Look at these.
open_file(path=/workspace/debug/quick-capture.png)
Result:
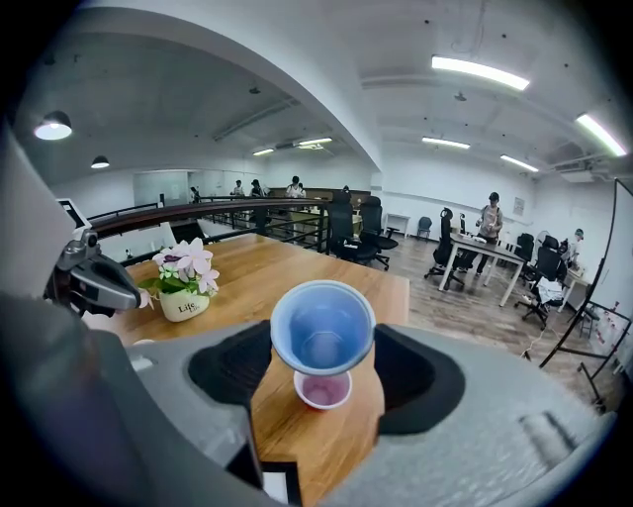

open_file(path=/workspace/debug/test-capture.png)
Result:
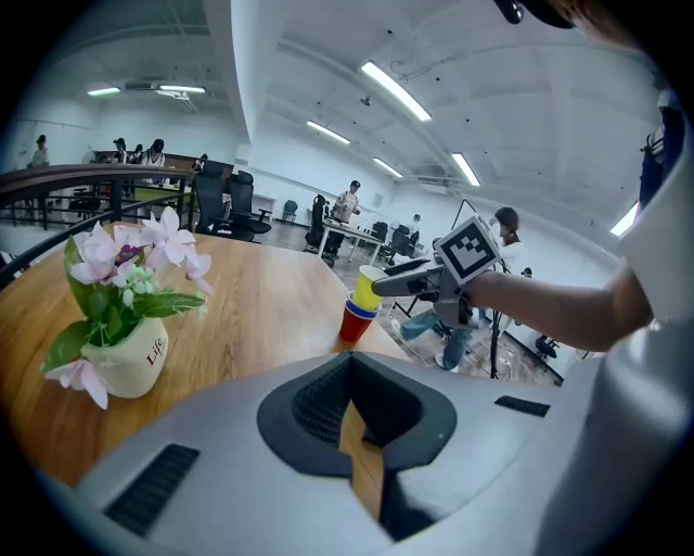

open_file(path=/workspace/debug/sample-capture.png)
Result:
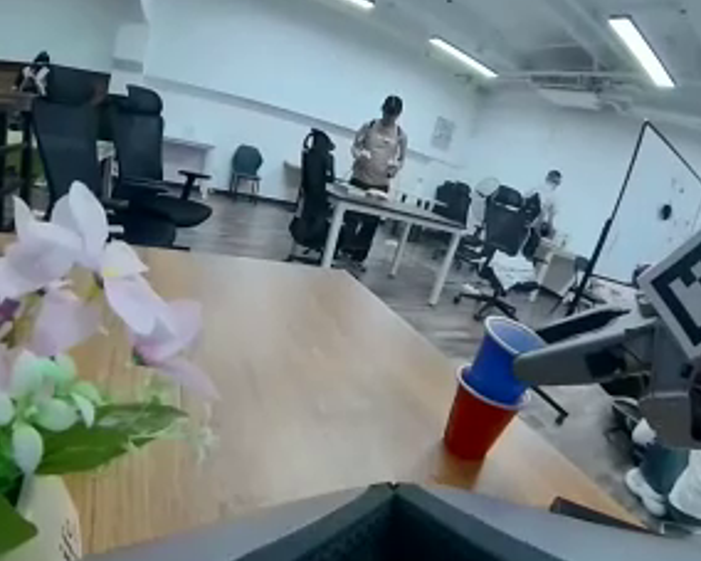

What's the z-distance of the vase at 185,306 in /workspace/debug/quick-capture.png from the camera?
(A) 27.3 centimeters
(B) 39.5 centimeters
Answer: A
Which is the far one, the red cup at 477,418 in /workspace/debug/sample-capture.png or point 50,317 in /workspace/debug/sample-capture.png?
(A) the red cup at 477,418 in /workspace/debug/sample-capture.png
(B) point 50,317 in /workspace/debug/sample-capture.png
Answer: A
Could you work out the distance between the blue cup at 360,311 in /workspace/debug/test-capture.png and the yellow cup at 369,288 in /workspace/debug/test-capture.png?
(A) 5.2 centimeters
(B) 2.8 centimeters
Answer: A
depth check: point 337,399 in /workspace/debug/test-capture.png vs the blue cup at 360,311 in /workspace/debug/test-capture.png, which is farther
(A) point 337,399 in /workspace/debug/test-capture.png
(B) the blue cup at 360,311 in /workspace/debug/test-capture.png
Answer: B
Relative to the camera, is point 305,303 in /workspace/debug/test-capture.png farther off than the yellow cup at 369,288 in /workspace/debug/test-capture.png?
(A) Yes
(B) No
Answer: A
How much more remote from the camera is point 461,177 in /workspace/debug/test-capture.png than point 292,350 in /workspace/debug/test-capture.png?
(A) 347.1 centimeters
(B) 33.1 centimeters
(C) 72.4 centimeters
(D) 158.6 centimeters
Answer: A
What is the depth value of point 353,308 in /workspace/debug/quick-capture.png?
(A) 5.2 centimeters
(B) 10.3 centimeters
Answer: B
